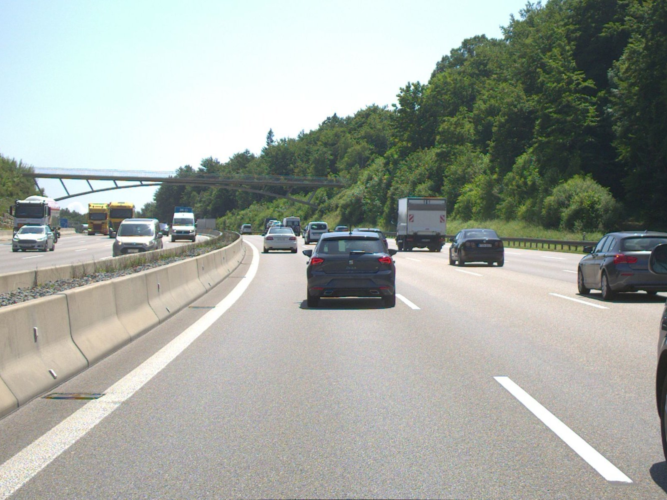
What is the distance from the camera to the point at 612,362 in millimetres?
16215

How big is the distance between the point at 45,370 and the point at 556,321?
38.3 feet

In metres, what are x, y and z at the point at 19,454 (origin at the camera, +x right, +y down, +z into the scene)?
(-2.14, 1.39, 9.75)

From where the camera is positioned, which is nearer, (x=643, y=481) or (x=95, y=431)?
(x=643, y=481)

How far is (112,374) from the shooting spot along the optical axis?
1487 cm

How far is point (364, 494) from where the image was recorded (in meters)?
8.12

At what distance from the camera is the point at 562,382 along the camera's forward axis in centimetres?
1415

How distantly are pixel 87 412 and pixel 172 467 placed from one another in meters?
2.84

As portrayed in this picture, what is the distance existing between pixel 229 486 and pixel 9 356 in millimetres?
4192

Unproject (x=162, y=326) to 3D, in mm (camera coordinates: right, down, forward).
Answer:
(-2553, 1144, 21359)

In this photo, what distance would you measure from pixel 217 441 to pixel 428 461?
1.67 metres

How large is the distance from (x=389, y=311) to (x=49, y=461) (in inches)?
649

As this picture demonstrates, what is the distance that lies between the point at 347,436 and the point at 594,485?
8.00 feet

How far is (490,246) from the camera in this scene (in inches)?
2074

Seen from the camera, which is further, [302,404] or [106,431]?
[302,404]

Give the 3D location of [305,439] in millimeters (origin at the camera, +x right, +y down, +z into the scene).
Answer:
(-203, 1376, 10412)

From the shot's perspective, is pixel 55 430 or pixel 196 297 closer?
pixel 55 430

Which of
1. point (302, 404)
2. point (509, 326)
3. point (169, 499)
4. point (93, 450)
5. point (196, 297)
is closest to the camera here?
point (169, 499)

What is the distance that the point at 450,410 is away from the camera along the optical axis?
39.5 ft

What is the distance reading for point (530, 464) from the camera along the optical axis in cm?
924

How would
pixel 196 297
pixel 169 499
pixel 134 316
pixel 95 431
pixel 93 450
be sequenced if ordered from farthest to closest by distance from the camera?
pixel 196 297, pixel 134 316, pixel 95 431, pixel 93 450, pixel 169 499

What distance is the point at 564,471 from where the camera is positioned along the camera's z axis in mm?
8982

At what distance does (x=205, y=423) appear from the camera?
1119 centimetres
